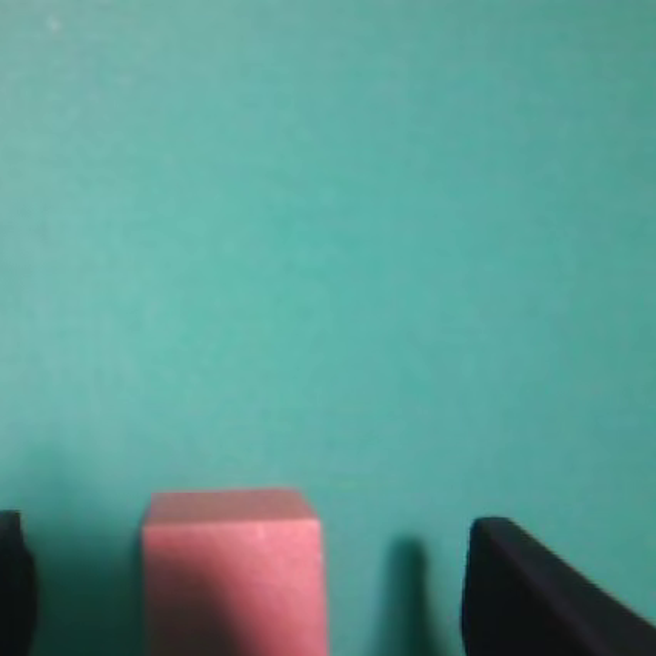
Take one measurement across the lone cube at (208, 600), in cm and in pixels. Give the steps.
Actual span ~ 3.0 cm
Edge pixels: (145, 604), (325, 594)
Span in pixels = sqrt((325 - 145)**2 + (604 - 594)**2) = 180 px
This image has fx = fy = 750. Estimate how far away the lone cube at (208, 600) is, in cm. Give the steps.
Depth = focal length * actual span / span in pixels = 750 * 3.0 / 180 = 12.5 cm
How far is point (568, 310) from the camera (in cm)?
15.7
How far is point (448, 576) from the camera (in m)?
0.154
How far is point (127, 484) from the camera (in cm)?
15.0
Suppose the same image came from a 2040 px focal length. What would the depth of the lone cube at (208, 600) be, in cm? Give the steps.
Depth = focal length * actual span / span in pixels = 2040 * 3.0 / 180 = 34.0 cm
